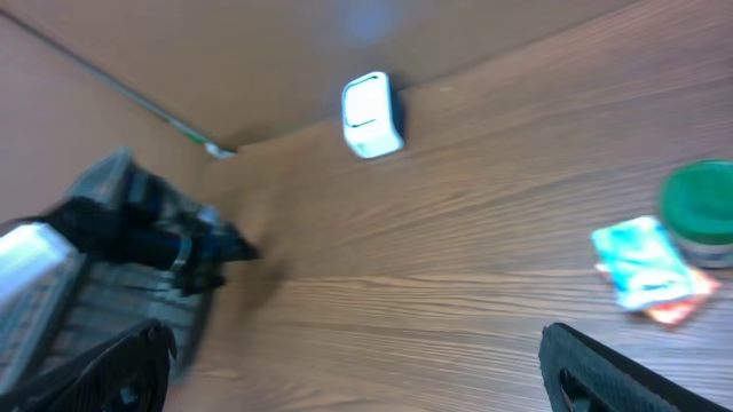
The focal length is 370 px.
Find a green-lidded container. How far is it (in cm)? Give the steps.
Pixel: (695, 196)
Opposite edges: (695, 163), (695, 263)
Size in pixels = 263 - 163 = 100 px
Real size: about 8.7 cm
Distance = focal length * real size / size in pixels = 370 * 8.7 / 100 = 32.2 cm
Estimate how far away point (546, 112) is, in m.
0.51
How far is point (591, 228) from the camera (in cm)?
40.9
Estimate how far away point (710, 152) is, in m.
0.38
